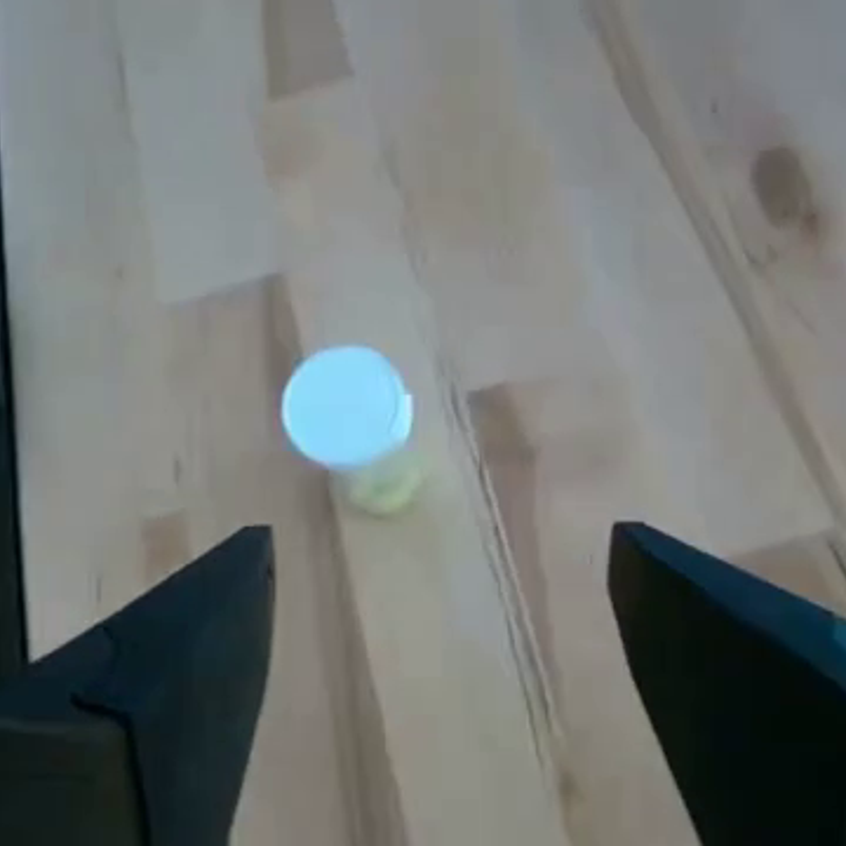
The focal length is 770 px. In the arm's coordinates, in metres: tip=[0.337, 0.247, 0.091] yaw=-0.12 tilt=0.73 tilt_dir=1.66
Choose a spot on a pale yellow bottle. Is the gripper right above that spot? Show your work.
Pale yellow bottle: at (348, 424)
Spot straight below the gripper: (494, 625)
Error right in the image ~ -0.025 m
Error up in the image ~ 0.035 m
Image right, in the arm's axes = (cos(yaw), sin(yaw)) = (cos(-0.12), sin(-0.12)) = (0.993, -0.120)
Image up, in the arm's axes = (-sin(yaw), cos(yaw)) = (0.120, 0.993)
Move = error right * image right + error up * image up = -0.025 * (0.993, -0.120) + 0.035 * (0.120, 0.993) = (-0.021, 0.038) m
Target = tip + move = (0.337, 0.247) + (-0.021, 0.038) = (0.316, 0.285) m
Length of the move = sqrt((-0.021)**2 + 0.038**2) = 0.043 m
Lined up (within 0.02 m)? 0.043 >= 0.02, so no
